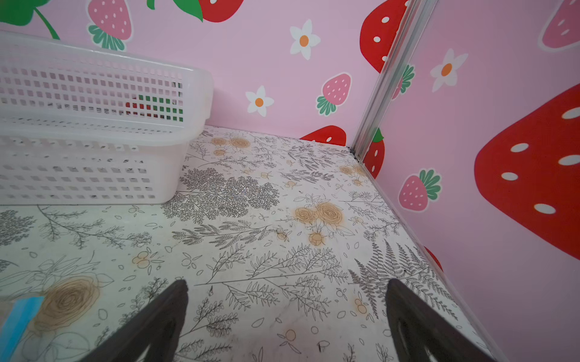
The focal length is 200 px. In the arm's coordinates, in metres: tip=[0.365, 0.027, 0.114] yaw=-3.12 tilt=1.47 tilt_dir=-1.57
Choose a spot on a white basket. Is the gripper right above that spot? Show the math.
White basket: pixel (103, 115)
Where the gripper would land: below the picture
Gap right in the picture ≈ -0.305 m
Gap up in the picture ≈ 0.302 m
Picture right, in the arm's axes = (cos(yaw), sin(yaw)) = (cos(-3.12), sin(-3.12)) = (-1.000, -0.022)
Picture up, in the arm's axes = (-sin(yaw), cos(yaw)) = (0.022, -1.000)
Move = gap right × picture right + gap up × picture up = -0.305 × (-1.000, -0.022) + 0.302 × (0.022, -1.000) = (0.312, -0.295) m
Target = tip + move = (0.365, 0.027) + (0.312, -0.295) = (0.677, -0.268) m
Length of the move = √(0.312² + (-0.295)²) = 0.429 m
Lined up (within 0.02 m)? 0.429 ≥ 0.02, so no
